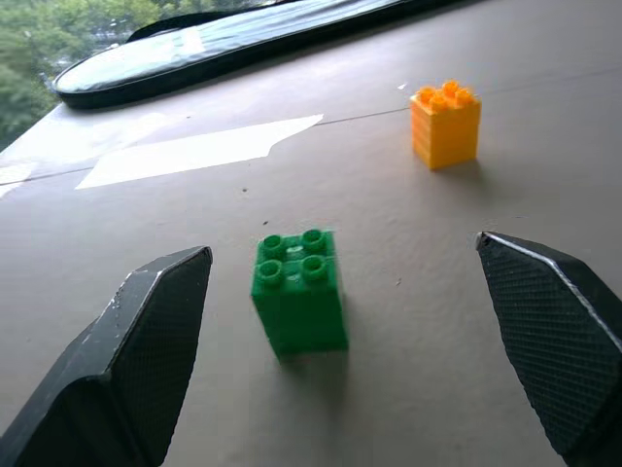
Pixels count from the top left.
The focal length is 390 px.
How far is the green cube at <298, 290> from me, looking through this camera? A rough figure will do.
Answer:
13 centimeters
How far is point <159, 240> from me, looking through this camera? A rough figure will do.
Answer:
23 centimeters
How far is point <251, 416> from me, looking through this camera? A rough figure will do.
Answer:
13 centimeters
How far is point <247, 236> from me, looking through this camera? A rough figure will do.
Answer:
21 centimeters
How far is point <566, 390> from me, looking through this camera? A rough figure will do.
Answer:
7 centimeters
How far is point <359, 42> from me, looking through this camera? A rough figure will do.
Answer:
49 centimeters
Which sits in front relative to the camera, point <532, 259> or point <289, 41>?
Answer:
Point <532, 259>
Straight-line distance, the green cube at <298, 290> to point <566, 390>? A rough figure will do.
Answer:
8 centimeters
